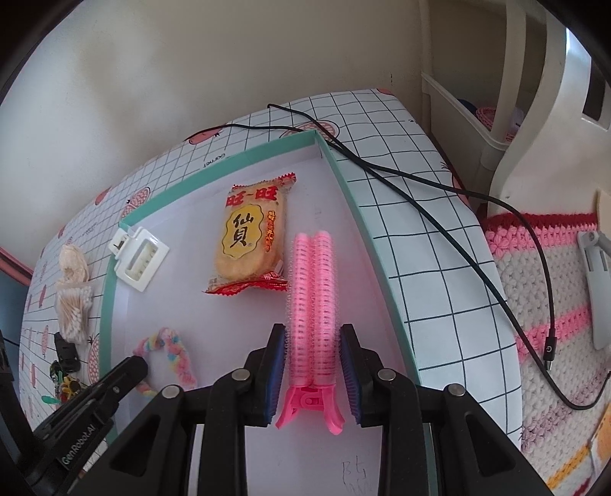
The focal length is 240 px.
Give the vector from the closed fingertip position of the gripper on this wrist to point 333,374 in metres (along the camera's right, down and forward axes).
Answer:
(0.010, 0.013, -0.027)

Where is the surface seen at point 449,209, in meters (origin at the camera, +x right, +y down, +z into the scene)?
(0.103, -0.044, 0.148)

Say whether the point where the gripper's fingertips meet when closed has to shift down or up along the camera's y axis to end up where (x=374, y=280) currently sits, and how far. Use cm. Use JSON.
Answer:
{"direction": "up", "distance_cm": 3.0}

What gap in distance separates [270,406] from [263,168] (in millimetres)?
188

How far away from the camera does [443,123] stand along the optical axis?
260 mm

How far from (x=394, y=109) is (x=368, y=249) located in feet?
0.695

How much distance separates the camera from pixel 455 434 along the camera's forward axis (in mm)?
45

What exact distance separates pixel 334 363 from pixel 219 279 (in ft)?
0.285

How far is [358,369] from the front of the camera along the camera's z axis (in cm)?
8.2

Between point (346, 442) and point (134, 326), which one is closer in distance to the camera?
point (346, 442)

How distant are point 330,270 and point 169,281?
0.143 meters

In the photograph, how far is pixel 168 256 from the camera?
0.188 m

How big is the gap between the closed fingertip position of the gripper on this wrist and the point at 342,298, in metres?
0.028

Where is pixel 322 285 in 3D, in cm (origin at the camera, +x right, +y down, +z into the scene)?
(0.6, 0.8, 11.6)

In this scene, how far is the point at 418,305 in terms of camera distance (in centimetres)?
12.9

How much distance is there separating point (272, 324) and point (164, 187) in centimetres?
24.6

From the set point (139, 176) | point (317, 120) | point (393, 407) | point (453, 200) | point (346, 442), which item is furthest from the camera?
point (139, 176)

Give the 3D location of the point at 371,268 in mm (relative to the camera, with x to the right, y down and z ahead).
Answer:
(35, 0, 132)

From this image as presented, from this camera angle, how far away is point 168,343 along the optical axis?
0.130 m

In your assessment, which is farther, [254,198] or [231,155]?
[231,155]

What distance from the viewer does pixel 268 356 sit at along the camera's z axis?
3.59 inches

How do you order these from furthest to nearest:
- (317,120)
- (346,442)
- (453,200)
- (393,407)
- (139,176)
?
(139,176) → (317,120) → (453,200) → (346,442) → (393,407)

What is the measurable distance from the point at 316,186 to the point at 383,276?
10.3 centimetres

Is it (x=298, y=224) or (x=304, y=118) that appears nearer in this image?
(x=298, y=224)

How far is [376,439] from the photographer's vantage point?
10.0 centimetres

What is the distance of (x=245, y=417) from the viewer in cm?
6.5

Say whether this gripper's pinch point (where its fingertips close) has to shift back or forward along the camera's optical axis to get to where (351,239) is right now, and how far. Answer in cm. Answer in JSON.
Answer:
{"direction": "forward", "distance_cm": 2.3}
